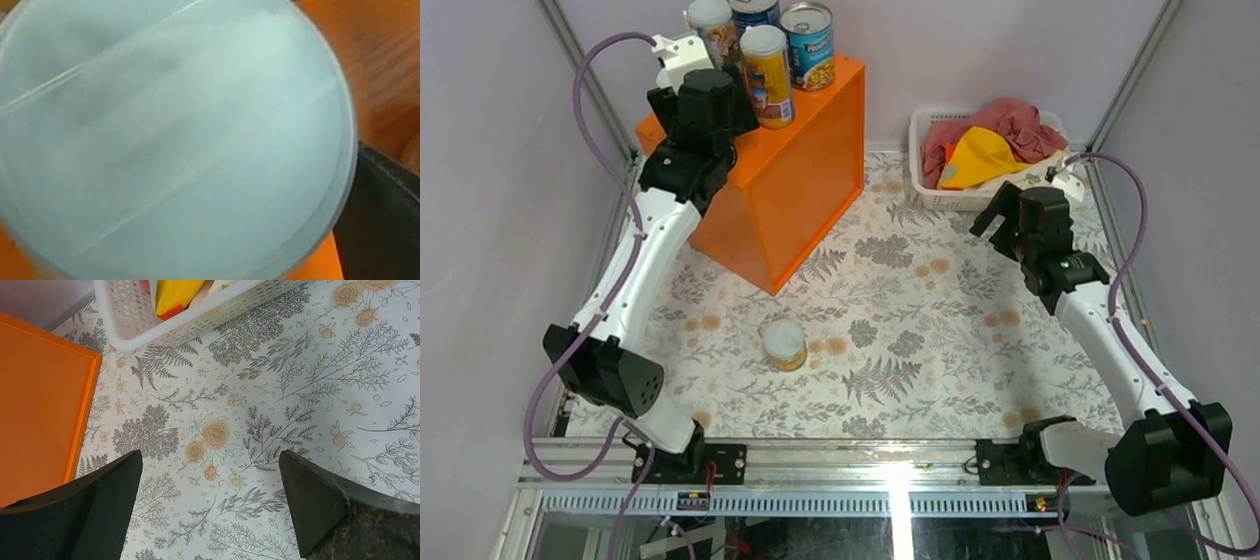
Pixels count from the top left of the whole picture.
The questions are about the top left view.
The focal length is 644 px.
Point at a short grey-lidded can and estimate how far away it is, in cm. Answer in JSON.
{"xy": [167, 132], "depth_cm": 10.9}
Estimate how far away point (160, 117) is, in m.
0.110
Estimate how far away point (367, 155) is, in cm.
12.3
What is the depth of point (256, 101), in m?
0.113
